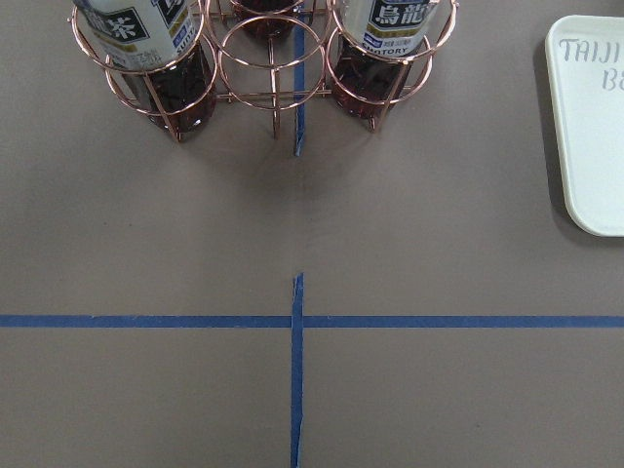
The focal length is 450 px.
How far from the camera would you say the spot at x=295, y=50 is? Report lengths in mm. 434 millimeters
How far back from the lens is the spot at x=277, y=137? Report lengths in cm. 41.3 centimeters
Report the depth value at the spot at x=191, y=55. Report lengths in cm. 31.4 centimeters
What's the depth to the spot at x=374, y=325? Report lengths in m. 0.381 meters
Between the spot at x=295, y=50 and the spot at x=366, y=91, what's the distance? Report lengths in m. 0.108 meters
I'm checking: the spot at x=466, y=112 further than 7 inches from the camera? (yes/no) yes
